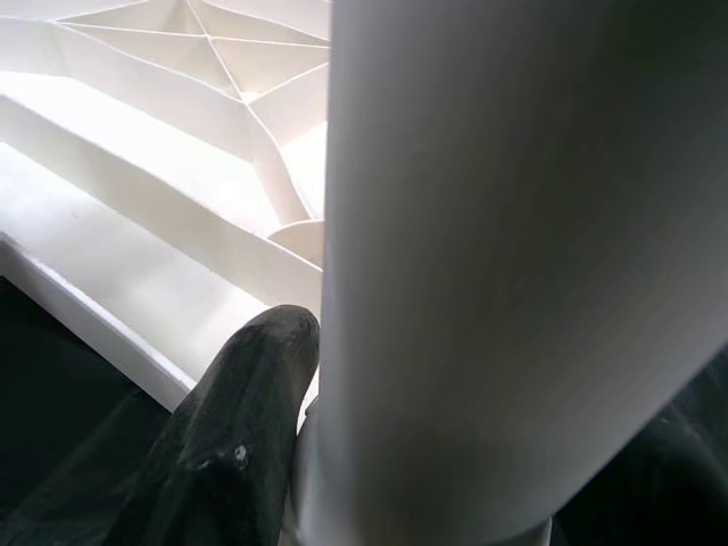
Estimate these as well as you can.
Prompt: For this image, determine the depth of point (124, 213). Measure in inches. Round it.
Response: 8 inches

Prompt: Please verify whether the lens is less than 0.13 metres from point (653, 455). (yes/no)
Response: yes

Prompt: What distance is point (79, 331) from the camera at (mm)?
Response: 157 millimetres

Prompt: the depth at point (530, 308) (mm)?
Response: 52 millimetres

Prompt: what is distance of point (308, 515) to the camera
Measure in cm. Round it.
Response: 7 centimetres

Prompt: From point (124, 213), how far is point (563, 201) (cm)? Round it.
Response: 21 centimetres

